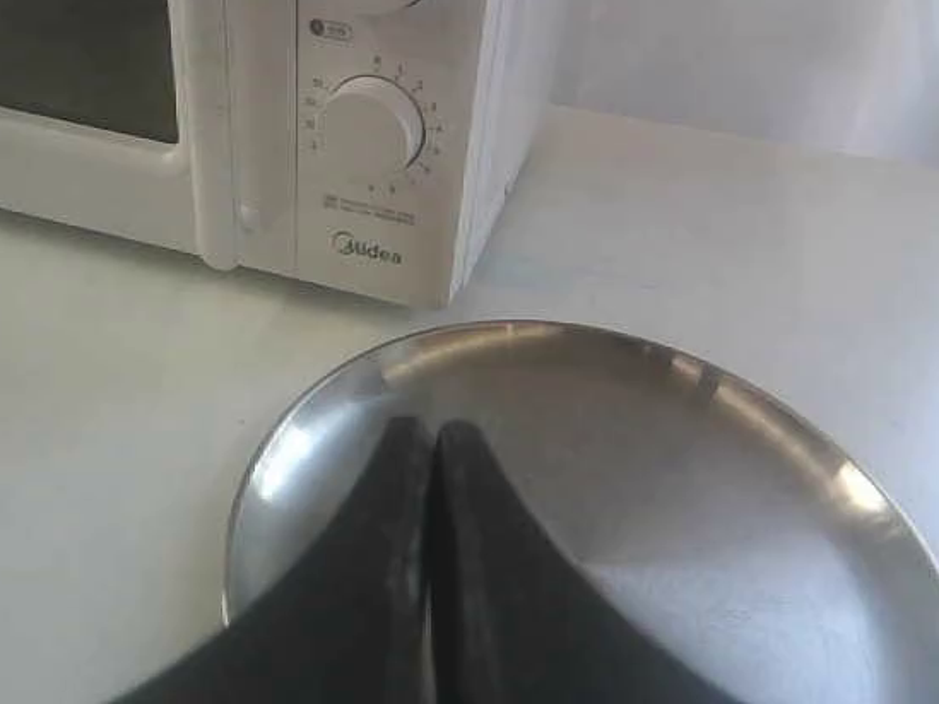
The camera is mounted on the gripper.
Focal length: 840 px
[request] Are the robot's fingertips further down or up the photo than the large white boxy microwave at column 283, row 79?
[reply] down
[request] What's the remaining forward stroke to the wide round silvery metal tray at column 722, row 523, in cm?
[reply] 18.6 cm
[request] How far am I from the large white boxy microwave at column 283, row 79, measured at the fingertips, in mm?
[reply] 287 mm
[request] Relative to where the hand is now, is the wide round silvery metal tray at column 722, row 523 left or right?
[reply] right
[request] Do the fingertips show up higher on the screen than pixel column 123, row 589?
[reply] yes
